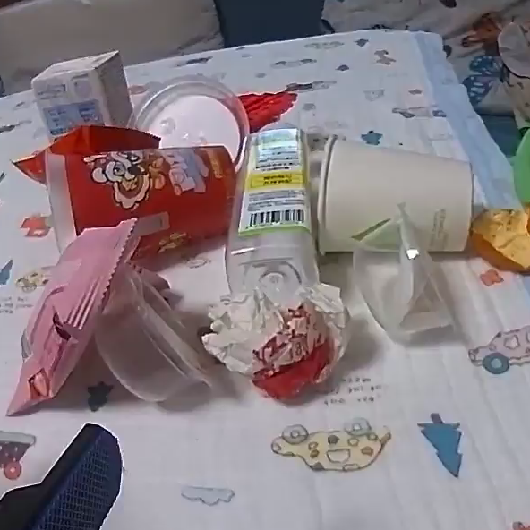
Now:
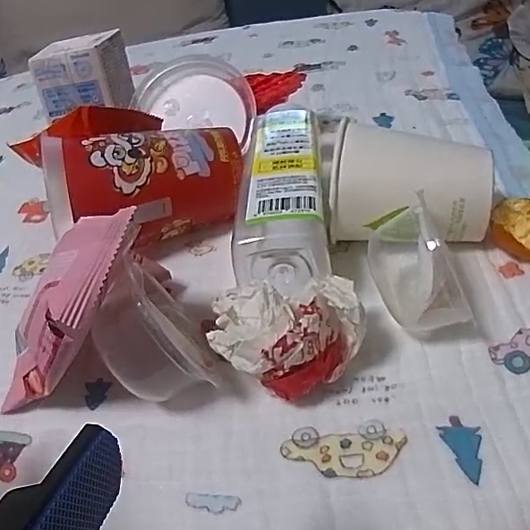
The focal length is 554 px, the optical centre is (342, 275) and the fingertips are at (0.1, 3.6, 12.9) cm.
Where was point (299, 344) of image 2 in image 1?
[288, 345]
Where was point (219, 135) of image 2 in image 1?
[214, 153]
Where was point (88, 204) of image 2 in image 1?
[90, 217]
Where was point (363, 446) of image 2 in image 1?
[349, 442]
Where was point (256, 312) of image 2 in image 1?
[248, 317]
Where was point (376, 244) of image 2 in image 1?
[361, 255]
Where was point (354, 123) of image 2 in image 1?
[342, 141]
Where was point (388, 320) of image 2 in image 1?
[373, 325]
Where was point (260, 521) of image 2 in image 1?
[251, 512]
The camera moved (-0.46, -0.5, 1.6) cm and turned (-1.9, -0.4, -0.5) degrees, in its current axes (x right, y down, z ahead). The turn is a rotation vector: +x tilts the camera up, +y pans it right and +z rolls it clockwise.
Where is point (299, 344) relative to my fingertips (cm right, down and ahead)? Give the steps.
Same point in image 1: (288, 345)
Lens distortion: small
Corrected for the turn = (288, 345) rotated by (1.9, 0.4, 0.5) degrees = (292, 326)
Disparity in y = 326 - 344 = -18 px
Pixels from centre = 326 - 275 = 51 px
Depth = (focal length · move down - pixels from centre · move ahead) / disparity = (554 · (-0.5) - 51 · 1.6) / (-18) = (-277 - 81.6) / (-18) = -358.6 / (-18) = 19.9 cm
Right of the camera = (x - centre x) · depth / focal length = (299 - 342) · 19.9 / 554 = -1.5 cm
Down from the camera = (y - centre y) · depth / focal length = (344 - 275) · 19.9 / 554 = 2.5 cm
From the fingertips = (right, down, depth) - fingertips = (-1.5, 2.5, 19.9) - (0.1, 3.6, 12.9) = (-1.6, -1.1, 7.0) cm
Between the fingers? no
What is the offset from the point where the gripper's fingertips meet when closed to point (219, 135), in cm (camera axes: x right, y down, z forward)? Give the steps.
Same point in image 1: (214, 153)
Lens distortion: small
Corrected for the turn = (214, 153) rotated by (1.9, 0.4, 0.5) degrees = (218, 133)
Disparity in y = 133 - 135 = -2 px, too small to triangulate
Depth by eye ≈ 31.1 cm
Right of the camera ≈ -7.2 cm
Down from the camera ≈ -8.2 cm
From the fingertips = (right, down, depth) - fingertips = (-7.2, -8.2, 31.1) - (0.1, 3.6, 12.9) = (-7.3, -11.8, 18.2) cm
Between the fingers? no
